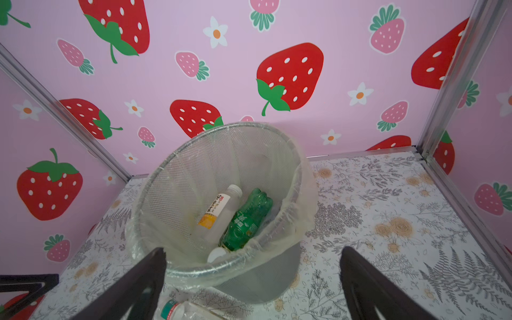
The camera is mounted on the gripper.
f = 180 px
### Looking at the white-capped bottle at (210, 228), how wide is it?
0.055 metres

### Check the length of the white-capped bottle at (210, 228).
0.151 metres

